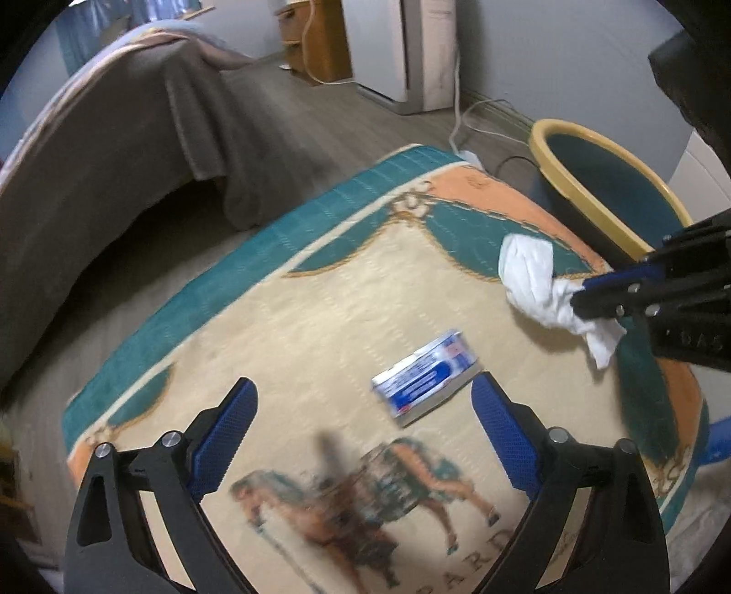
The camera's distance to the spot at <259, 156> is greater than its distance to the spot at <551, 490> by 0.543 m.
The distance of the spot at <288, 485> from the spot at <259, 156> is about 0.684 m.
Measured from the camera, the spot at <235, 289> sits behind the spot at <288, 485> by 0.054 m.
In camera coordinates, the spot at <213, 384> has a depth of 0.156 m.
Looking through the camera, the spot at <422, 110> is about 0.782 m away.
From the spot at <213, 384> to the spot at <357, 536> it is 0.126 m.
